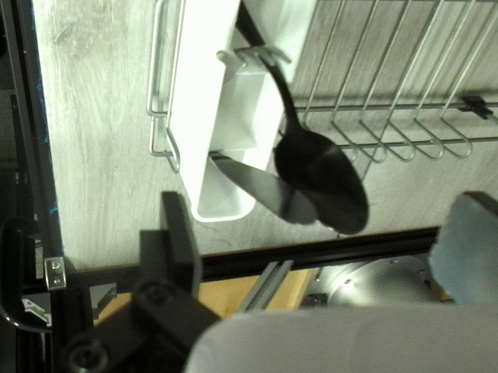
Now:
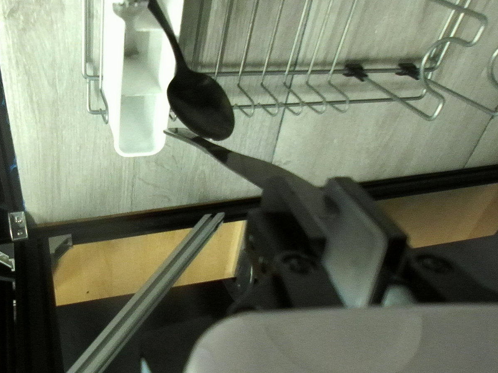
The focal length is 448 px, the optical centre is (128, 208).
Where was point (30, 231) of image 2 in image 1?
[68, 279]
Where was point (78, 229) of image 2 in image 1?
[124, 278]
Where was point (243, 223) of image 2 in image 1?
[310, 271]
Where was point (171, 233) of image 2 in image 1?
[229, 281]
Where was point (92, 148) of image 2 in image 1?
[147, 190]
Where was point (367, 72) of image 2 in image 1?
[490, 106]
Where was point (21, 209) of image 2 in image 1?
[59, 254]
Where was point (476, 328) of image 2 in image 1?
on the gripper
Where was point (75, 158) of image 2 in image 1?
[126, 201]
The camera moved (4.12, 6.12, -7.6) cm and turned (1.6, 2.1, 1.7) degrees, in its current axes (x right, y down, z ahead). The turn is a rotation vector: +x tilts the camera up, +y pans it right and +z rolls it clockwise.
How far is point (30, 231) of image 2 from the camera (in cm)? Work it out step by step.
In image 1: (68, 279)
Lens distortion: small
With the camera's turn undone = (68, 279) rotated by (-1.6, -2.1, -1.7) degrees = (53, 294)
Parallax in y = 294 - 231 = 63 px
Pixels from centre = 294 - 208 = 86 px
Depth = (focal length * move down - pixels from centre * move ahead) / parallax = (448 * 6.12 - 86 * (-7.6)) / 63 = (2741.76 - (-653.6)) / 63 = 3395.36 / 63 = 53.9 cm
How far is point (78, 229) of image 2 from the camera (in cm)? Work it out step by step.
In image 1: (124, 278)
Lens distortion: small
With the camera's turn undone = (124, 278) rotated by (-1.6, -2.1, -1.7) degrees = (110, 291)
Parallax in y = 291 - 229 = 62 px
Pixels from centre = 291 - 208 = 83 px
Depth = (focal length * move down - pixels from centre * move ahead) / parallax = (448 * 6.12 - 83 * (-7.6)) / 62 = (2741.76 - (-630.8)) / 62 = 3372.56 / 62 = 54.4 cm
